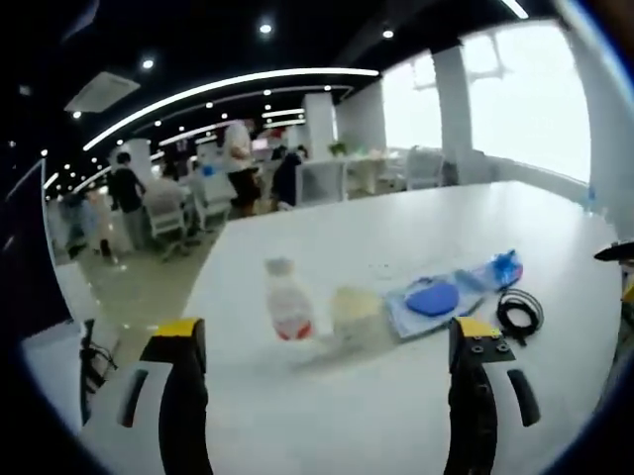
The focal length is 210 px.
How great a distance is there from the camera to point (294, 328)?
22.3cm

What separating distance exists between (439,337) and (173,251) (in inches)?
131.81

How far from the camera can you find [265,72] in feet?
9.176

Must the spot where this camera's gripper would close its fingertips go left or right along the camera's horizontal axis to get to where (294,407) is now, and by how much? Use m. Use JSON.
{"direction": "left", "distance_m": 0.035}

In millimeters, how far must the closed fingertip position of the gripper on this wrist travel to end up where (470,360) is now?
90

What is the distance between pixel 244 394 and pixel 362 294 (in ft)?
0.728

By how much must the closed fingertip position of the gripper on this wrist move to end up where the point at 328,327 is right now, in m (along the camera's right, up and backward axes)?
(0.008, -0.106, -0.195)

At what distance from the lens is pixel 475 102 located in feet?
5.815

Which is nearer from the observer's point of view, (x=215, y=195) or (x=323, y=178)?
(x=323, y=178)

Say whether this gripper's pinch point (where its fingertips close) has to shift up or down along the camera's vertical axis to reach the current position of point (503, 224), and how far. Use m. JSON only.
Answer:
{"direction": "up", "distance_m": 0.078}

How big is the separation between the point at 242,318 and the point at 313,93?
18.969ft

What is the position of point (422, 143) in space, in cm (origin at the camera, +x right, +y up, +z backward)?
(169.8, 153.3, -317.1)

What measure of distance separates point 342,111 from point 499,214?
6327 millimetres

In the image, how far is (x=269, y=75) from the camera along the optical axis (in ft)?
9.619

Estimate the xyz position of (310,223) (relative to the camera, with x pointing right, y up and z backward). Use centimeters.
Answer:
(-5.4, 3.1, -76.3)

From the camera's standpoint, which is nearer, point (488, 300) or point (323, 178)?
point (488, 300)

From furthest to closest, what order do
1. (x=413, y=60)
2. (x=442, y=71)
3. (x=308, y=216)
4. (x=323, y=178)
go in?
(x=413, y=60), (x=442, y=71), (x=323, y=178), (x=308, y=216)

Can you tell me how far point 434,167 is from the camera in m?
2.275

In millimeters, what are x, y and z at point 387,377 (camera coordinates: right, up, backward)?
(82, -192, -218)

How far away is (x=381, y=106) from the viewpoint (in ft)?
12.980

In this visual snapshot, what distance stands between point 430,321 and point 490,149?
8.814 ft

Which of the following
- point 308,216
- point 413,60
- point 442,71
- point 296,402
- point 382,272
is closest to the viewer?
point 296,402

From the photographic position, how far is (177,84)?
7.739 feet

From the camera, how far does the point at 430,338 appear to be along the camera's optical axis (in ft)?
0.859

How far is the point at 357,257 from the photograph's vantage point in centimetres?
51.2

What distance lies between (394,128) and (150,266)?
4982mm

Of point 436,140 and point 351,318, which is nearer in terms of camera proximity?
point 351,318
